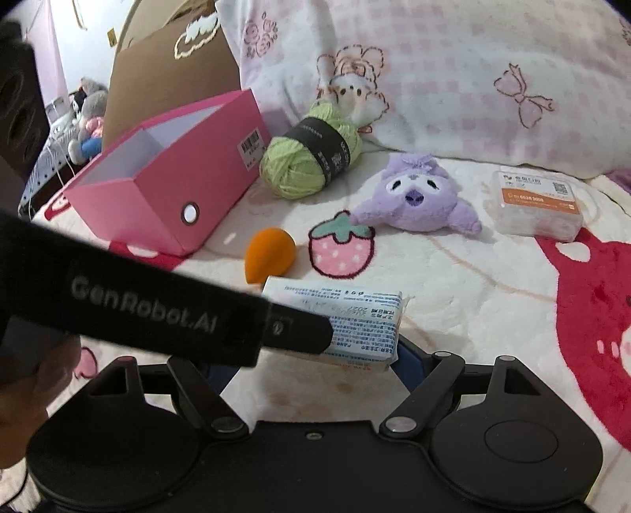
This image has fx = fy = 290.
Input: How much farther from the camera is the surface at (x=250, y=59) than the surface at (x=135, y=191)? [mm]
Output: 134 mm
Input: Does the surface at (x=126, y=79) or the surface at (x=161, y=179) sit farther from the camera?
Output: the surface at (x=126, y=79)
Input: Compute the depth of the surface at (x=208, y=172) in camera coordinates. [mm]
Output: 294 mm
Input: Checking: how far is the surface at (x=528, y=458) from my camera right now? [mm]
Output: 36 mm
